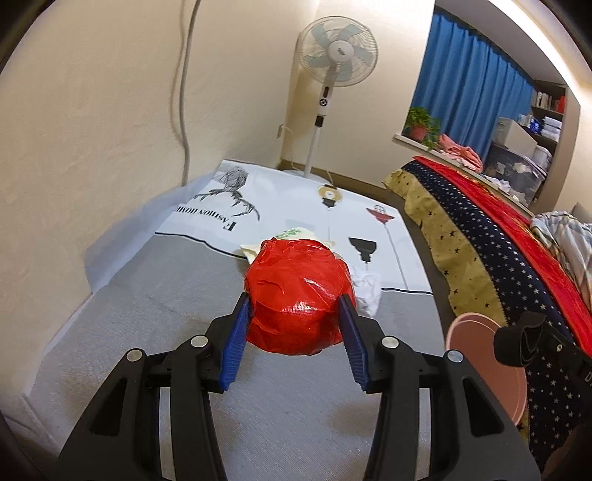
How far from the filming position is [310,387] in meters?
0.19

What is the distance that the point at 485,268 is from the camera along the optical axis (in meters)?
0.41

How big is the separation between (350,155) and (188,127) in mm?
1348

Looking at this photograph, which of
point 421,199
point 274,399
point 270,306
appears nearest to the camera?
point 270,306

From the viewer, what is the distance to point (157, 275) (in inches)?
9.96

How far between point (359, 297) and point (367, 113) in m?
1.45

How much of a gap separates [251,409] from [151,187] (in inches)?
12.77

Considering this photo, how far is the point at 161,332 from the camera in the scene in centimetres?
19.7

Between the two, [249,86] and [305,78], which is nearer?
[249,86]

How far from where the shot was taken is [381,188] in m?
1.60

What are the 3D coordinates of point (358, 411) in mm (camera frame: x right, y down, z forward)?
(61, 167, 173)

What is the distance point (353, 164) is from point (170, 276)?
4.948 feet

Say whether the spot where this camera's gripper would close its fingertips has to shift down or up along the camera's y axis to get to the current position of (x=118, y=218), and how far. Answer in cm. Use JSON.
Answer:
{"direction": "up", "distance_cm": 6.5}

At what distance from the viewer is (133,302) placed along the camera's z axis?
0.21 m

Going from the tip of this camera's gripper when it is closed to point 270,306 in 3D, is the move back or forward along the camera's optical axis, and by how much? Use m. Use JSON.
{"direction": "back", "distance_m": 0.025}

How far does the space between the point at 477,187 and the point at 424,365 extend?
1.06 meters

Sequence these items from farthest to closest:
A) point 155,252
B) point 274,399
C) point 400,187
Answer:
point 400,187 → point 155,252 → point 274,399

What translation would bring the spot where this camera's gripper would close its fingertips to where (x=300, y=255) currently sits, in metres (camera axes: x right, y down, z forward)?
(0.003, -0.027, 0.003)

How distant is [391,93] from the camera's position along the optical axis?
3.919ft

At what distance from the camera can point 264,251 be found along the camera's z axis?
5.42 inches

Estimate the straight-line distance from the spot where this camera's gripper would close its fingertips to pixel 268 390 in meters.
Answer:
0.12

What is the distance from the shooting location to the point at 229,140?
55.5 centimetres

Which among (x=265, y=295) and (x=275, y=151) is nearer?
(x=265, y=295)

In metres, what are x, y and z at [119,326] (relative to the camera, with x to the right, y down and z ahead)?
(-0.191, 0.092, 0.180)

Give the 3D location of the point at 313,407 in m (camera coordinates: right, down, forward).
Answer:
(0.016, 0.155, 0.173)

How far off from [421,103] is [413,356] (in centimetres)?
238.7

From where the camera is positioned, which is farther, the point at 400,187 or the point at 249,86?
the point at 400,187
